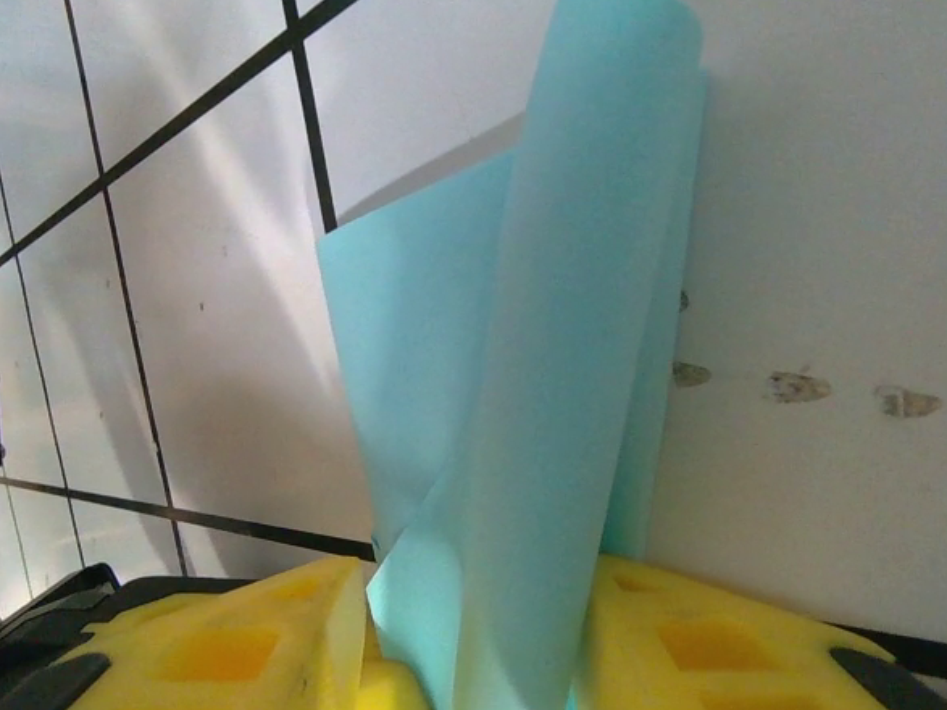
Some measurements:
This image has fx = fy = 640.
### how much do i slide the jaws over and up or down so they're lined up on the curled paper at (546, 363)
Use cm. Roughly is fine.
1 cm to the right, 4 cm up

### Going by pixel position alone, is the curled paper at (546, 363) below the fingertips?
no

